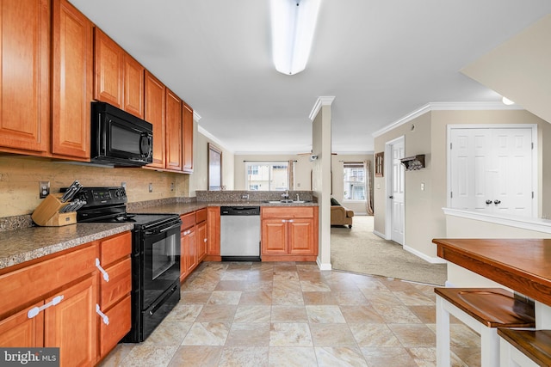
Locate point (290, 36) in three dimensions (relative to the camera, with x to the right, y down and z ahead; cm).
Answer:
(11, -111, 197)

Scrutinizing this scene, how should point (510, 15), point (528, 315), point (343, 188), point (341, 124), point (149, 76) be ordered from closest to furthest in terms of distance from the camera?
point (528, 315) → point (510, 15) → point (149, 76) → point (341, 124) → point (343, 188)

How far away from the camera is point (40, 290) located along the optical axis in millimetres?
1193

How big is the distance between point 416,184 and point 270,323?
3369mm

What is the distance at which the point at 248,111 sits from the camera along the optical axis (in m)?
4.36

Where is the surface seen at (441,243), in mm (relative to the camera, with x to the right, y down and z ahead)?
(926, 337, 1461)

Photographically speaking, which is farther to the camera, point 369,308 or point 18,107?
point 369,308

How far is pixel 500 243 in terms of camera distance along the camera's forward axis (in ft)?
4.74

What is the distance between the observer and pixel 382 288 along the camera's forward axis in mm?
2986

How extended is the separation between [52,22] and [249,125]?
403cm

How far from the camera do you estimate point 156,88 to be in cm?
289

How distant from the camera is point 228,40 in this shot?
85.6 inches

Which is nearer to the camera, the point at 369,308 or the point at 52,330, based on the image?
the point at 52,330

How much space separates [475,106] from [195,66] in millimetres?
3946

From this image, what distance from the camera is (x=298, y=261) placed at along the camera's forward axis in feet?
13.1

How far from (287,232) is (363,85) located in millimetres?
2264

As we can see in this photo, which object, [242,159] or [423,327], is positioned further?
[242,159]

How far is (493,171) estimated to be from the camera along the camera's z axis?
3.86 m

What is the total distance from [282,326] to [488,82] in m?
3.26

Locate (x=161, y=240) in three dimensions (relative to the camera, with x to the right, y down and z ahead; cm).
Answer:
(-97, 48, 222)

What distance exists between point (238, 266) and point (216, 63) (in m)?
2.71

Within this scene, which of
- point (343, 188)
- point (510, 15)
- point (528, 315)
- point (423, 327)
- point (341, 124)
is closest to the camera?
point (528, 315)

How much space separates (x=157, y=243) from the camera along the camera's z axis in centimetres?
215
